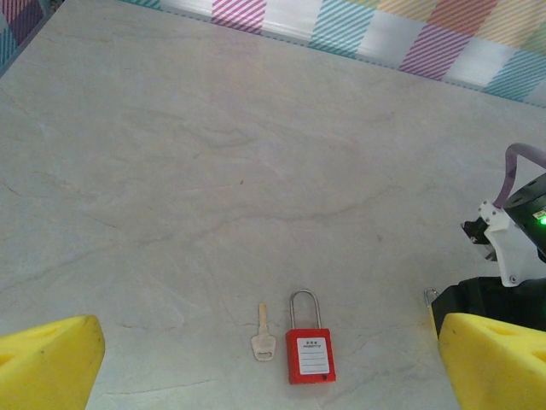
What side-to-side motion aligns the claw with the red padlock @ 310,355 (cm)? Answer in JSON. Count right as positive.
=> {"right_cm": 3.8}
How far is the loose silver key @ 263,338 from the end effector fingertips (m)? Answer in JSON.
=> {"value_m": 0.242}
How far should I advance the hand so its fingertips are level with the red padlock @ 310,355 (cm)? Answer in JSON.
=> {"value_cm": 14.2}
